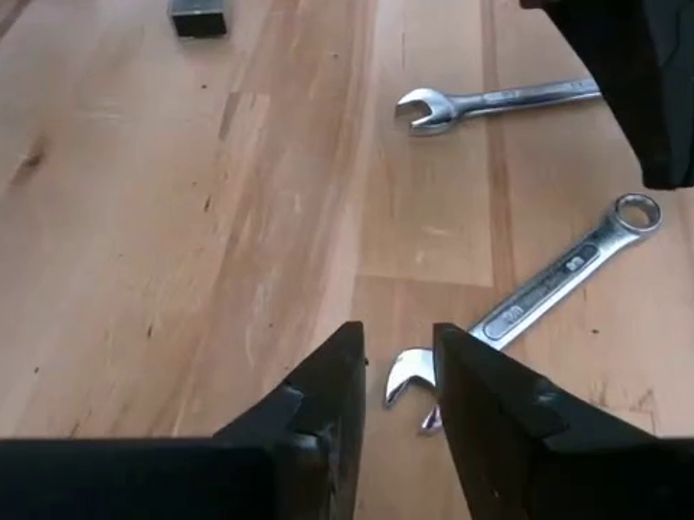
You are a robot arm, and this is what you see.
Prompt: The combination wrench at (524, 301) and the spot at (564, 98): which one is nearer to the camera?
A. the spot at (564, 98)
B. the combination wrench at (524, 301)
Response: B

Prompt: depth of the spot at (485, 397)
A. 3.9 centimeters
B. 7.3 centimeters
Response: B

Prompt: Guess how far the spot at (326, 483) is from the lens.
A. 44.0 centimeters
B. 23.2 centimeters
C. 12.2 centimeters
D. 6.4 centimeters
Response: D

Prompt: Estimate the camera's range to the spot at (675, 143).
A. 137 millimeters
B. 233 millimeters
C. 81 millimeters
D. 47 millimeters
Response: A

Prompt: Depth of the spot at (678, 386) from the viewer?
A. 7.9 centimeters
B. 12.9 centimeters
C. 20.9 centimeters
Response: B

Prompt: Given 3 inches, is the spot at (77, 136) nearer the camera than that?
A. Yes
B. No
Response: B

